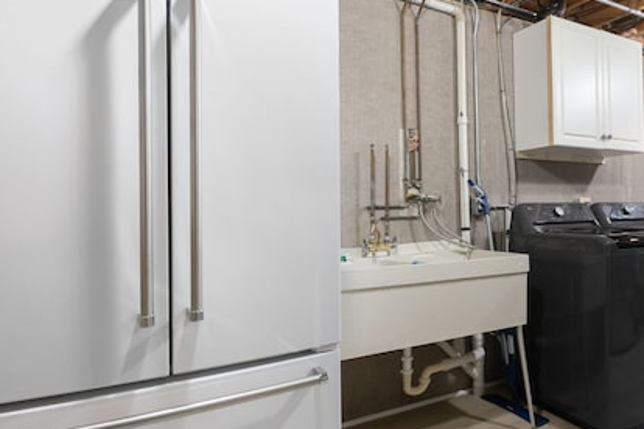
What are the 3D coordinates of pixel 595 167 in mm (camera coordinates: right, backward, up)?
(1982, -2929, 346)

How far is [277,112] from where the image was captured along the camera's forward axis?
119 centimetres

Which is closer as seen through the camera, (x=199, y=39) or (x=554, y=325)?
(x=199, y=39)

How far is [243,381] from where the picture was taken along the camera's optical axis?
1151 millimetres

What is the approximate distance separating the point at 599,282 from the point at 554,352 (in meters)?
0.47

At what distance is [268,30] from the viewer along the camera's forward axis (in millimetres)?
1172

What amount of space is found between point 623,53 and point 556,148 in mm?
787

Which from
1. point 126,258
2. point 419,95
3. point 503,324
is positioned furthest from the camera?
point 419,95

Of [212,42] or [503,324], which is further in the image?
[503,324]

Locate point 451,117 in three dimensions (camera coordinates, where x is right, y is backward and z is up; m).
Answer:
(0.76, -2.45, 0.56)

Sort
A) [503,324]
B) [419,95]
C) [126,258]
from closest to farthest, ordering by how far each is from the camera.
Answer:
1. [126,258]
2. [503,324]
3. [419,95]

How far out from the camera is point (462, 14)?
245 centimetres

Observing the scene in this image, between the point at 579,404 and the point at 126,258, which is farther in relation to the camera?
the point at 579,404

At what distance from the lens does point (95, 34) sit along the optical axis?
3.39ft

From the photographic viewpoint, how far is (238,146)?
115 centimetres

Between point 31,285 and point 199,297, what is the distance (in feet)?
1.04

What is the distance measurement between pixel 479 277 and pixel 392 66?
47.1 inches

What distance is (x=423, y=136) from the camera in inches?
93.7

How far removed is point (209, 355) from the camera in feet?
3.68

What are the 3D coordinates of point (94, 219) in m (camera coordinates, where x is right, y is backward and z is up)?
(-0.48, -1.04, -0.01)

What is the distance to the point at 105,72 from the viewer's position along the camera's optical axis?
1.04 metres

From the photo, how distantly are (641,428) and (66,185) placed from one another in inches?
96.1

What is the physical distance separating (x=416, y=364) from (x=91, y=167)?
75.0 inches
